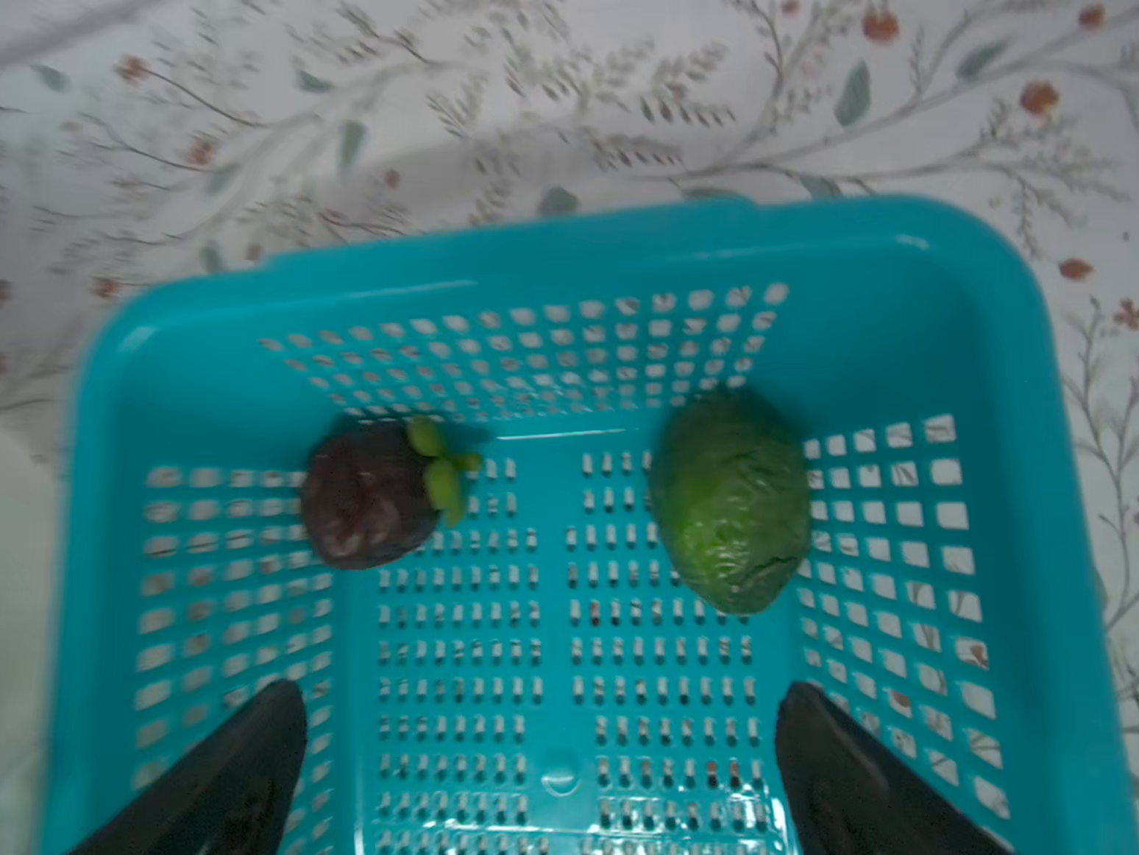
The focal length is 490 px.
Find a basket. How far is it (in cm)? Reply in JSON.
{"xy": [530, 245], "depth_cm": 12.9}
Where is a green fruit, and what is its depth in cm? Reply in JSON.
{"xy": [731, 506], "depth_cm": 16.9}
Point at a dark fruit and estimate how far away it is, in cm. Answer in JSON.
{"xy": [368, 496], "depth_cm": 19.5}
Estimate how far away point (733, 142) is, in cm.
23.7
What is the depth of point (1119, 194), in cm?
21.0
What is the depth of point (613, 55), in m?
0.251
